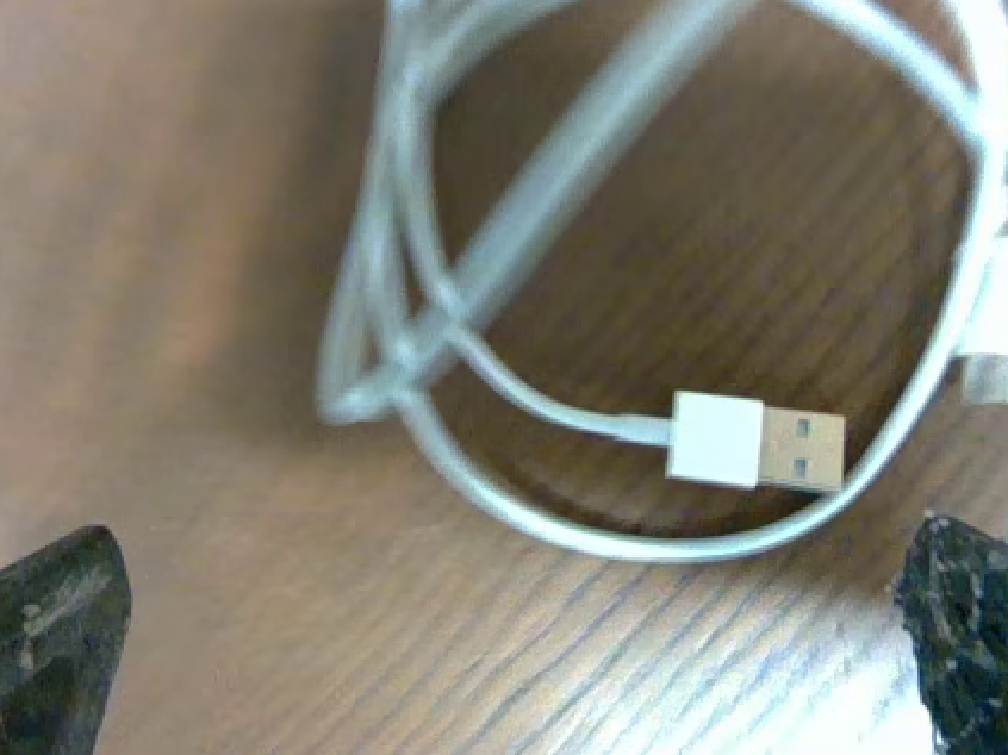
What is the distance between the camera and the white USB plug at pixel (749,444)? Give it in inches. 5.0
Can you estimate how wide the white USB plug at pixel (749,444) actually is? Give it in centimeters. 1.4
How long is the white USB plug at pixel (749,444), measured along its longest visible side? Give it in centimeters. 2.7
